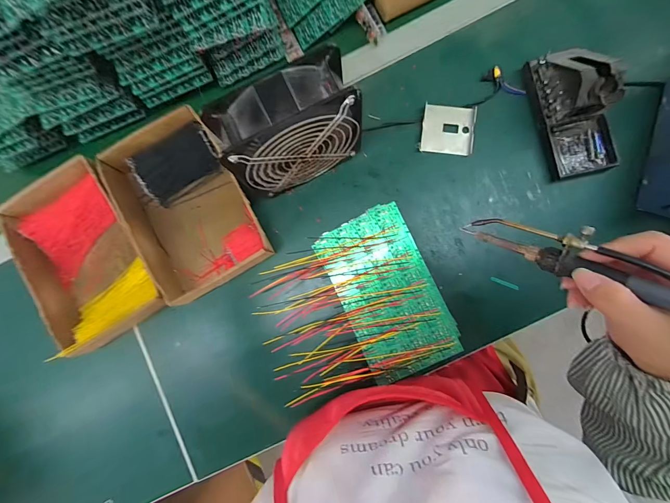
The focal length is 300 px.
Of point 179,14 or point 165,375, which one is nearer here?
point 179,14

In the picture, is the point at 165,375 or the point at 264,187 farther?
the point at 165,375

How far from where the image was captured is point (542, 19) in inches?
16.59

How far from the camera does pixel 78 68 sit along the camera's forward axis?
1.200 ft

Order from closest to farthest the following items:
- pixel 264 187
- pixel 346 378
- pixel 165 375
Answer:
pixel 346 378 < pixel 264 187 < pixel 165 375

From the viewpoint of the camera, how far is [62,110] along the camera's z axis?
0.389 metres

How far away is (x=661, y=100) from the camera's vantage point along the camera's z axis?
1.301 feet

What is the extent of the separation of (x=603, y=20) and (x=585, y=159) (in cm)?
20.8

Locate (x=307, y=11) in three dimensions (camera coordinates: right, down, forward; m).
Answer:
(-0.039, -0.339, 0.422)

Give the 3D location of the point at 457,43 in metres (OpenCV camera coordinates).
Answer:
(0.171, -0.290, 0.416)

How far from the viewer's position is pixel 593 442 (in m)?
0.299

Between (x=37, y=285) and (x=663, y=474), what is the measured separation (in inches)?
27.37

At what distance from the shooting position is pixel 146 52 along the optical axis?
1.254 feet

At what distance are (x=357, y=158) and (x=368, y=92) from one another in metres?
0.095

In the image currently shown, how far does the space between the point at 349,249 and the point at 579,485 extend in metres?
0.270

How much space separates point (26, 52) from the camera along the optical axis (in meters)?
0.321

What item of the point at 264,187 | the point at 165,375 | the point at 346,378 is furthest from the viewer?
the point at 165,375

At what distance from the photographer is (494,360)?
461 mm

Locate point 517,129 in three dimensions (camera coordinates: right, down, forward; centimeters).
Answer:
(24.6, -16.4, 40.3)

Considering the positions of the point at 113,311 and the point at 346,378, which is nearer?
the point at 346,378

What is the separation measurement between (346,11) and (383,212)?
0.294 meters

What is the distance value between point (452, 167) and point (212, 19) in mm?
350

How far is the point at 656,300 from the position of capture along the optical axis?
201 millimetres
